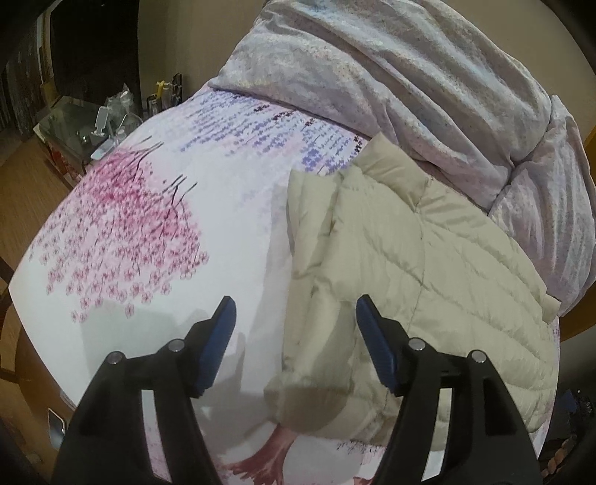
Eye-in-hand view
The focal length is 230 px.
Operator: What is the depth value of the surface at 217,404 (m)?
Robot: 0.133 m
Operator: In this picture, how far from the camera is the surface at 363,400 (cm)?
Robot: 11.7 cm
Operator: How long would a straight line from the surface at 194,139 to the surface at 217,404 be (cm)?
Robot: 29.3 cm
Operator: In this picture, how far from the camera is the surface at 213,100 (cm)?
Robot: 31.6 cm
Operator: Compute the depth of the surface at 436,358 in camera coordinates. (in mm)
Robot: 64 mm
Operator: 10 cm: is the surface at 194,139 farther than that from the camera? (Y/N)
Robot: Y
